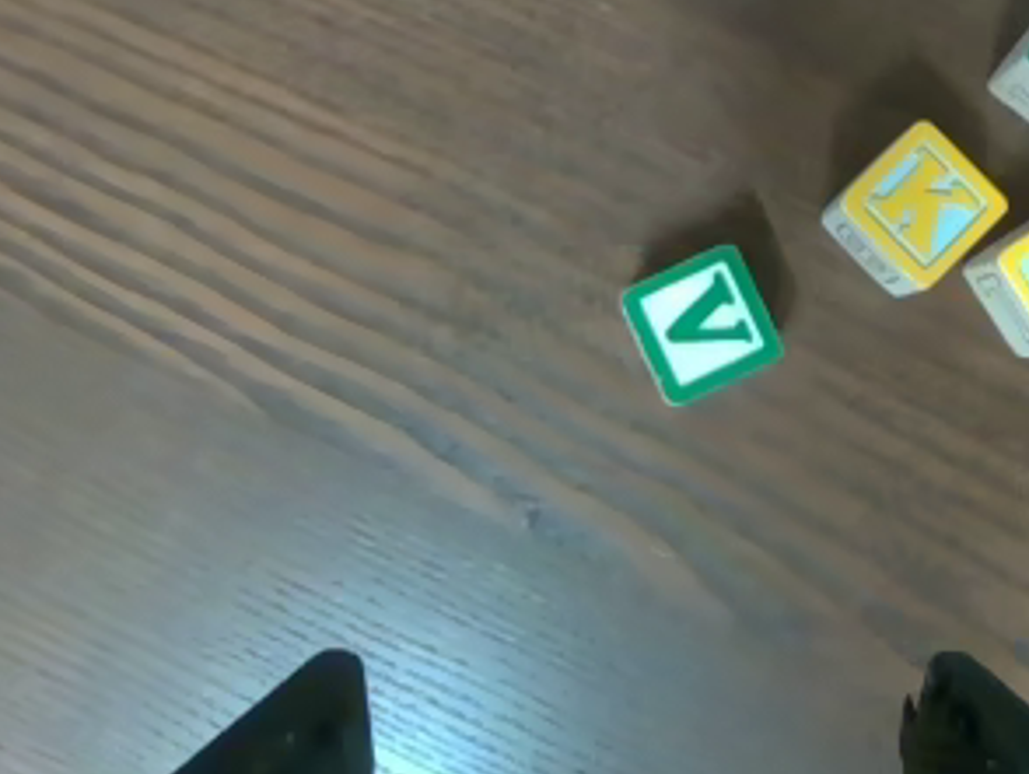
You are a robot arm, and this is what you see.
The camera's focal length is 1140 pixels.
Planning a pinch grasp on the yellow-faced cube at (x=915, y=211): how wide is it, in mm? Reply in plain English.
The yellow-faced cube at (x=915, y=211): about 34 millimetres.
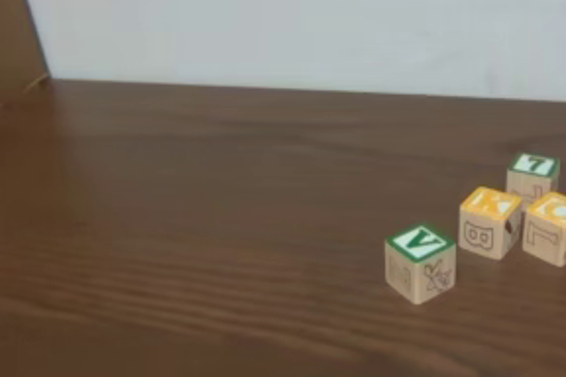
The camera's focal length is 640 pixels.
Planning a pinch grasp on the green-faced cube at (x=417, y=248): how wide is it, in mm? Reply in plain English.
The green-faced cube at (x=417, y=248): about 39 millimetres.
